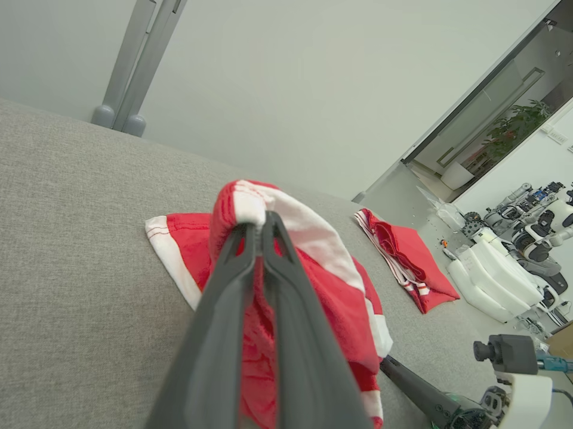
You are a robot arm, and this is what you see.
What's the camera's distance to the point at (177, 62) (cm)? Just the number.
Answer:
57.2
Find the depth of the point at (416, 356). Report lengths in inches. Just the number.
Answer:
15.0
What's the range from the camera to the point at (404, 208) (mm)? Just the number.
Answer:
2735
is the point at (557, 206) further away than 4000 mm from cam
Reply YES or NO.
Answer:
NO
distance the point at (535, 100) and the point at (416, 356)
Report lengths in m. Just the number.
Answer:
5.120
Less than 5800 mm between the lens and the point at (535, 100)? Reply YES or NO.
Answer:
YES
